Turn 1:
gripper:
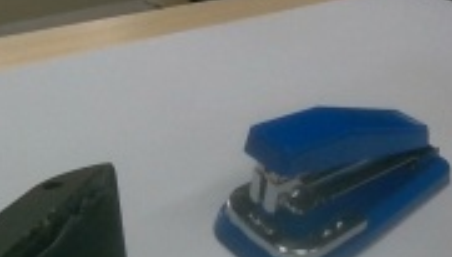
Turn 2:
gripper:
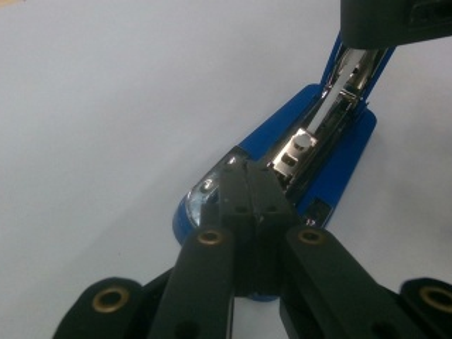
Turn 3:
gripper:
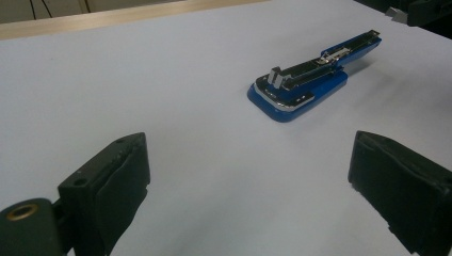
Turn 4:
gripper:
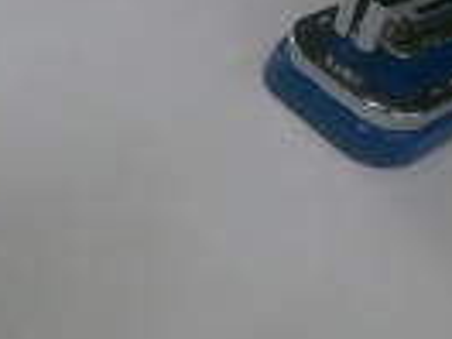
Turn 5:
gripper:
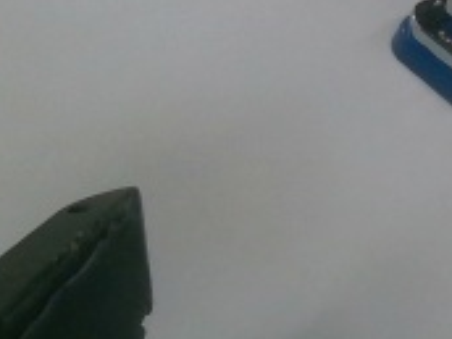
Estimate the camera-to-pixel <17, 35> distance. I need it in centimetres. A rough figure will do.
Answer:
23
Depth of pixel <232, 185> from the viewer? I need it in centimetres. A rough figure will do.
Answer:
19
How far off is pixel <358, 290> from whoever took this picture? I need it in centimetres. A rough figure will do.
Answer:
16
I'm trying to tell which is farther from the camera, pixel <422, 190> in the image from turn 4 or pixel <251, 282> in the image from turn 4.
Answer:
pixel <422, 190> in the image from turn 4
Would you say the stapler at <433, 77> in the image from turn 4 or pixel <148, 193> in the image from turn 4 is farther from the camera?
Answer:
stapler at <433, 77> in the image from turn 4
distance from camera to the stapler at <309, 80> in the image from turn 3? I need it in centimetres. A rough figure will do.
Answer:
24
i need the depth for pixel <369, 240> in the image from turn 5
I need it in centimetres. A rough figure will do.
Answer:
17
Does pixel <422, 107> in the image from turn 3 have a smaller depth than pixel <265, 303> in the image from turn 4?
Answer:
no
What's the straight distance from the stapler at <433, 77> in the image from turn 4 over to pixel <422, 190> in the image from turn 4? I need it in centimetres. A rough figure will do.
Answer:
4
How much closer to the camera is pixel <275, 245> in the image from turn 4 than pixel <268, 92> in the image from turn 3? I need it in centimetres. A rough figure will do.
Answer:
4
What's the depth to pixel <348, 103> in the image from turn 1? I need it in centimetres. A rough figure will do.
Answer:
37
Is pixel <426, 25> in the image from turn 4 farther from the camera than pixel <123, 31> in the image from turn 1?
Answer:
no
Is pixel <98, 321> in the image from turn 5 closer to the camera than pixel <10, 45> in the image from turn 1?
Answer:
yes
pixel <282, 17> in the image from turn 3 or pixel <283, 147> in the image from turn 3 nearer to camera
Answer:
pixel <283, 147> in the image from turn 3
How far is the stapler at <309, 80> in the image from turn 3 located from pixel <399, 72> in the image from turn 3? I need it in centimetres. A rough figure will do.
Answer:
19
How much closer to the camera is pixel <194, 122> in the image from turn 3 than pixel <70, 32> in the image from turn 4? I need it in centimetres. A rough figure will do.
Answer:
3
